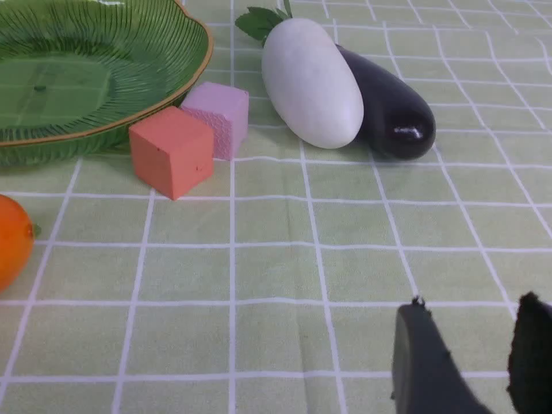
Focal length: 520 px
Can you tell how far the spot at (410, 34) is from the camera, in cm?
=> around 50.9 cm
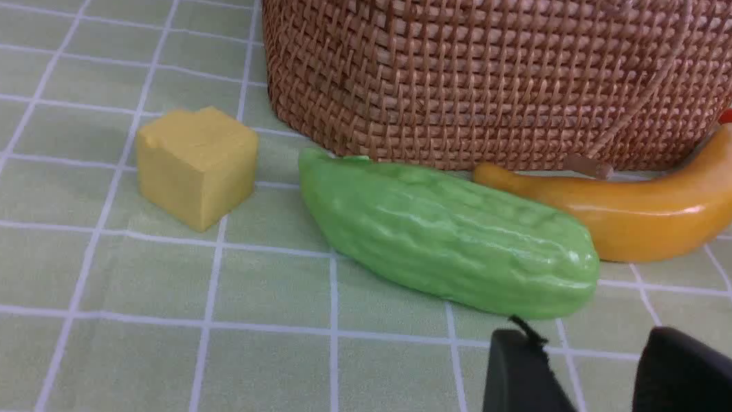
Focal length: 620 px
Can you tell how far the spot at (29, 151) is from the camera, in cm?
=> around 26.7 cm
